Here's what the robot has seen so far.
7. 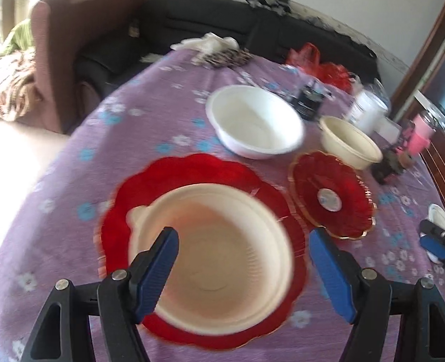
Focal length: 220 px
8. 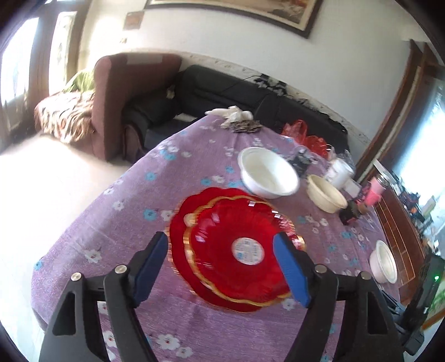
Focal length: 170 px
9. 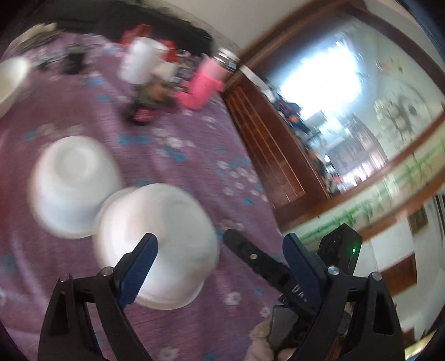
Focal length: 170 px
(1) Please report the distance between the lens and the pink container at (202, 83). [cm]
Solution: 36.1 cm
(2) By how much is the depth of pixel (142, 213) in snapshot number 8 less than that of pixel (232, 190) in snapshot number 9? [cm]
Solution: 11.2 cm
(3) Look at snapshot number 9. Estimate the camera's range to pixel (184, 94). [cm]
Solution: 39.0 cm
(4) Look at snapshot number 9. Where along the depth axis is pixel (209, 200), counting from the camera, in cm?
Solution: 30.8 cm
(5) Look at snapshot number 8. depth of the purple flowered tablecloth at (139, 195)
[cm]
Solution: 27.6 cm
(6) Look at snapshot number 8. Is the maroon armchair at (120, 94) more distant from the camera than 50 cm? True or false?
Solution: True
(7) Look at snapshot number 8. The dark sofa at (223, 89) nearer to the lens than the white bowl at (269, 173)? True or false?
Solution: False
